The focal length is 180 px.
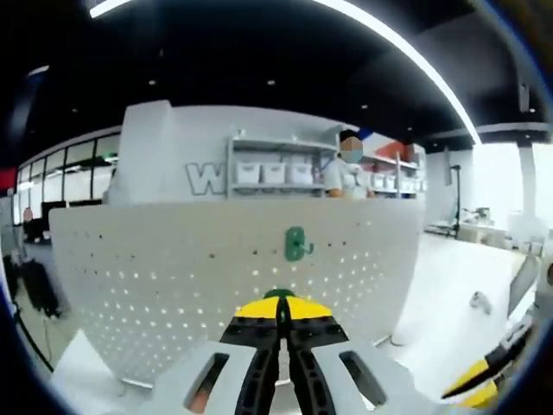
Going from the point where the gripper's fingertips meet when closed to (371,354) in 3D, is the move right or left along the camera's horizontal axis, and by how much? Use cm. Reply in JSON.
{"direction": "right", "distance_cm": 3.5}

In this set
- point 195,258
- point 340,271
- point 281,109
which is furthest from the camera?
point 281,109

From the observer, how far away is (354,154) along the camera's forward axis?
1445 millimetres

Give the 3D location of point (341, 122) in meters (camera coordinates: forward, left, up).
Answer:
(3.063, -1.191, 1.690)

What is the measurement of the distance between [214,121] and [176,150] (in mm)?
699

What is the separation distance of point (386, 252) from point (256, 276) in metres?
0.24

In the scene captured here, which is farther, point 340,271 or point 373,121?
point 373,121

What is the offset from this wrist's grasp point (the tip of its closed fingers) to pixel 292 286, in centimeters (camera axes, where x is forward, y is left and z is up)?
(10.9, -2.1, -5.1)

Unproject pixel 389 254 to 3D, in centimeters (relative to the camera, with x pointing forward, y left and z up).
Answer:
(29.4, -20.6, -8.1)

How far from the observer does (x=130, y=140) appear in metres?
1.81

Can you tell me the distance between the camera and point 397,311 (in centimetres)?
34.0

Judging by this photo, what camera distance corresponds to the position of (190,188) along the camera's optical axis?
239.4cm

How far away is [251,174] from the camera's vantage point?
2057mm

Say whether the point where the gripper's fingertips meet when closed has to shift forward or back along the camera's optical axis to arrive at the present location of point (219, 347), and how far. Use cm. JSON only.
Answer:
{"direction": "back", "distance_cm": 7.2}

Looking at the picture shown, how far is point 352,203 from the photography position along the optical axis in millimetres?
251

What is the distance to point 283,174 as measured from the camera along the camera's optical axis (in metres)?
2.23

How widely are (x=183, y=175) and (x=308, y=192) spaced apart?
1925 millimetres

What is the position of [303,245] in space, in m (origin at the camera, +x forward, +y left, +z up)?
(0.231, -0.031, -0.044)

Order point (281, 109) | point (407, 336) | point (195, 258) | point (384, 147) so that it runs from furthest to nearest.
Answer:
1. point (384, 147)
2. point (281, 109)
3. point (407, 336)
4. point (195, 258)

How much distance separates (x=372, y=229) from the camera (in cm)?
27.0

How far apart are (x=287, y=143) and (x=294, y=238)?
226.2 cm

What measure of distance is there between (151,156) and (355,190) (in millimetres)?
2521

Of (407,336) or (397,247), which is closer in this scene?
(397,247)

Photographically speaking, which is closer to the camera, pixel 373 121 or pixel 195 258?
pixel 195 258

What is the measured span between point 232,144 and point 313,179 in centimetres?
128.1

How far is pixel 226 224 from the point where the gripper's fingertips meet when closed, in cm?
10.0

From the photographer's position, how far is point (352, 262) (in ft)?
0.86
